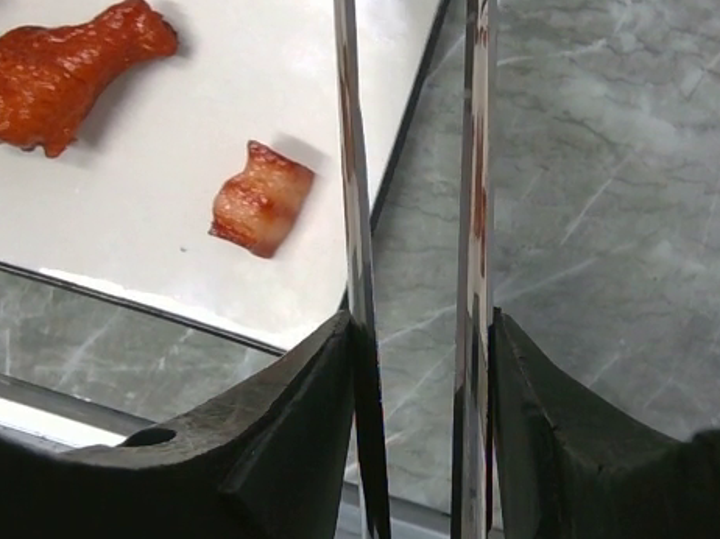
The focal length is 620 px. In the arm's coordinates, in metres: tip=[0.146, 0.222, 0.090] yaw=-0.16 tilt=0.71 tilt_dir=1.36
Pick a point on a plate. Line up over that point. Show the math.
Plate: pixel (108, 217)
Going straight down, the gripper lands at: (421, 263)
Gap right in the image ≈ -0.107 m
Gap up in the image ≈ 0.019 m
Image right, in the arm's axes = (cos(yaw), sin(yaw)) = (cos(-0.16), sin(-0.16)) = (0.987, -0.159)
Image up, in the arm's axes = (-sin(yaw), cos(yaw)) = (0.159, 0.987)
Move = gap right * image right + gap up * image up = -0.107 * (0.987, -0.159) + 0.019 * (0.159, 0.987) = (-0.103, 0.036) m
Goal = tip + move = (0.146, 0.222) + (-0.103, 0.036) = (0.043, 0.258) m
Length of the move = sqrt((-0.103)^2 + 0.036^2) = 0.109 m
Lined up already (within 0.02 m)? 0.109 >= 0.02, so no
